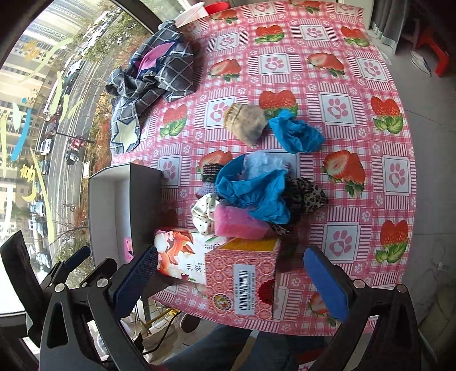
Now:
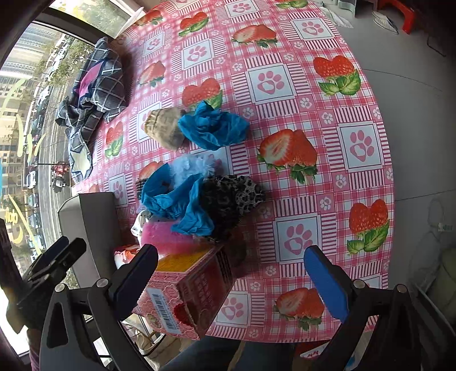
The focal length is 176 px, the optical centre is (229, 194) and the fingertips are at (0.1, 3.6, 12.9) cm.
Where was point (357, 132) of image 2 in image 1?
[395, 164]
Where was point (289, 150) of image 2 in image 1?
[346, 167]
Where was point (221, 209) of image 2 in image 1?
[294, 204]
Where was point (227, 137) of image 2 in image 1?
[308, 145]
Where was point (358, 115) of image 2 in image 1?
[398, 151]
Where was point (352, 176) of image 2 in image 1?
[387, 198]
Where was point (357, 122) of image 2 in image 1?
[396, 156]
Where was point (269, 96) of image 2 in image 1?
[336, 119]
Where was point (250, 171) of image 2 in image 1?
[314, 178]
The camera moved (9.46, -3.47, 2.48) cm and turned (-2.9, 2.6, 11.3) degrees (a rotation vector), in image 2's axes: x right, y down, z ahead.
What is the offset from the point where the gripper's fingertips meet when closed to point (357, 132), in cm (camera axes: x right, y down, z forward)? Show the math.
Same point in image 1: (395, 164)
Lens distortion: too large to triangulate
Estimated depth ≈ 20.4 cm
Right of the camera ≈ 19.5 cm
Down from the camera ≈ -9.5 cm
From the fingertips = (right, down, depth) − fingertips = (19.5, -9.5, 20.4) − (0.1, 3.6, 12.9) = (19.4, -13.1, 7.5) cm
Is that point where the fingertips would close? no
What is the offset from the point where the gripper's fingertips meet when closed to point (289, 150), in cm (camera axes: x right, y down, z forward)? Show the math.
Same point in image 1: (346, 167)
Lens distortion: too large to triangulate
Estimated depth ≈ 24.3 cm
Right of the camera ≈ 8.8 cm
Down from the camera ≈ -6.5 cm
From the fingertips = (right, down, depth) − fingertips = (8.8, -6.5, 24.3) − (0.1, 3.6, 12.9) = (8.7, -10.1, 11.4) cm
Is that point where the fingertips would close? no
